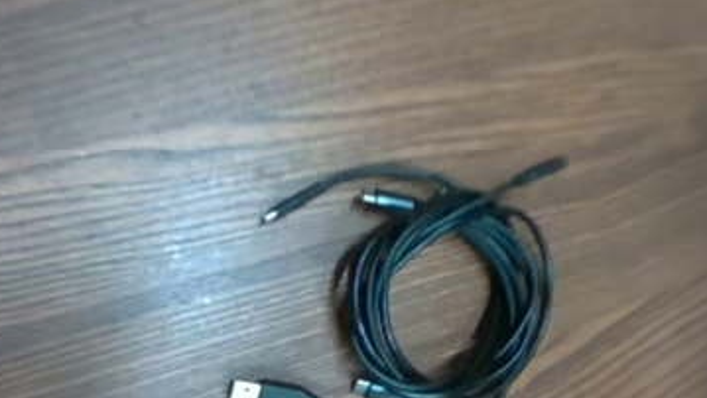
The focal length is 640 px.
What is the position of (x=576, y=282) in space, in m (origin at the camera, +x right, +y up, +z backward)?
(0.138, -0.052, -0.388)

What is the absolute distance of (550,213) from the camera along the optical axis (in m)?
0.39

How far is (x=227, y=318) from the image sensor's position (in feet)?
1.02

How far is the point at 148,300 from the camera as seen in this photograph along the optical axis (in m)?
0.30

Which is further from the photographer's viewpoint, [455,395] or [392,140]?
[392,140]

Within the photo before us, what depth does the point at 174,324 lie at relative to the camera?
0.30 metres

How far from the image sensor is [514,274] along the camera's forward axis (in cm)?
35.3

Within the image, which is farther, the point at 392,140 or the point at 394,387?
the point at 392,140

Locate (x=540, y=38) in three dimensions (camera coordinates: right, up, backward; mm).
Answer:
(120, 102, -414)

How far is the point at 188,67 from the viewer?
0.33 metres

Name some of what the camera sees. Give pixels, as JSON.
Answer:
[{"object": "cables", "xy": [444, 284]}]

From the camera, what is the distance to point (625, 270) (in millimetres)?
404

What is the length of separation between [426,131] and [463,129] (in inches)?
0.99

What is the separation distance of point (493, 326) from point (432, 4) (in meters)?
0.19

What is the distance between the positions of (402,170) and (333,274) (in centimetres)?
7.0

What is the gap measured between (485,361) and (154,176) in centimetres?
19.4

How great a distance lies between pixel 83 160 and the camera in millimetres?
302
